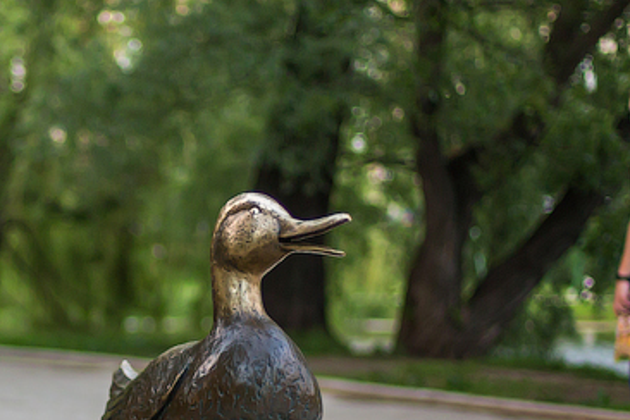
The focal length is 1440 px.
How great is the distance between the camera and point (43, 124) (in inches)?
857

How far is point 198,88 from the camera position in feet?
64.6

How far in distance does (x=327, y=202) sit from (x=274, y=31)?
3.52m

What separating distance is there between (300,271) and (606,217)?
5.51 meters

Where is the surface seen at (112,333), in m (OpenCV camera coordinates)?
(-3.86, 2.36, 27.39)

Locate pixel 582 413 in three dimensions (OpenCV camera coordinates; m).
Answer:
(2.46, 1.90, 13.73)

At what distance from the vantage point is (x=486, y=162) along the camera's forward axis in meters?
19.3

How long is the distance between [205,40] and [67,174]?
7075 mm

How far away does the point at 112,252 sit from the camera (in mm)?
29329

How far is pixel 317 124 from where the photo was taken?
1943 cm

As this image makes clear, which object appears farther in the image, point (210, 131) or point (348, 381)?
point (210, 131)

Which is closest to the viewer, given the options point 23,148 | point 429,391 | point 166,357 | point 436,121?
point 166,357

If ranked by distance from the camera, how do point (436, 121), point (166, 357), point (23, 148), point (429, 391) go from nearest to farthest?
point (166, 357) → point (429, 391) → point (436, 121) → point (23, 148)

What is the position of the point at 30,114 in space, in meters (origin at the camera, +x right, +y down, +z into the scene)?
(-4.33, -1.47, 21.73)

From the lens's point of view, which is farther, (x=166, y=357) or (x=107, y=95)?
(x=107, y=95)

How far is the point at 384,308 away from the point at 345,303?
862 mm

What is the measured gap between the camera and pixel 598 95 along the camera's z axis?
17725 millimetres

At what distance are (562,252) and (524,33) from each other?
2917 mm

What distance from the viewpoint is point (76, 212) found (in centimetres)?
2871

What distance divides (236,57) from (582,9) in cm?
428

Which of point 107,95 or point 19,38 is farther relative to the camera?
point 19,38

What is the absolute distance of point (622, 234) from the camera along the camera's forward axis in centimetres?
1855

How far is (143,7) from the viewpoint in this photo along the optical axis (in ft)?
64.0
